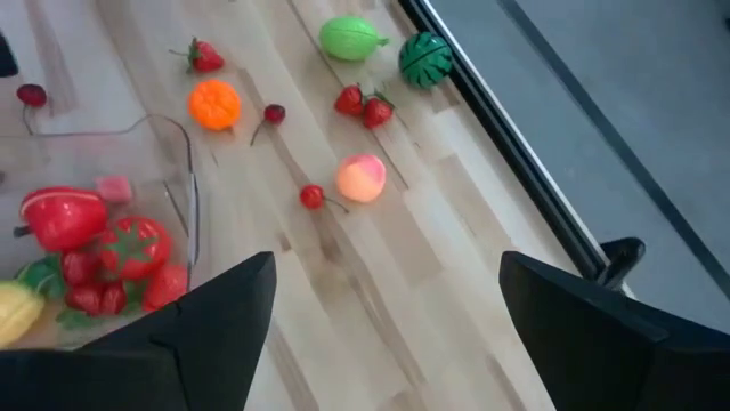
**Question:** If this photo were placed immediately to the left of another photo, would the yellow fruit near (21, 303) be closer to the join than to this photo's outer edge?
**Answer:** No

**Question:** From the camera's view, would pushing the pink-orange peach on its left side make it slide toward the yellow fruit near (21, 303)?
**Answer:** No

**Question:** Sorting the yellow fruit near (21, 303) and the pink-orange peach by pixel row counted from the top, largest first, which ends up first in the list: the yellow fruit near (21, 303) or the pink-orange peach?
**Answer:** The yellow fruit

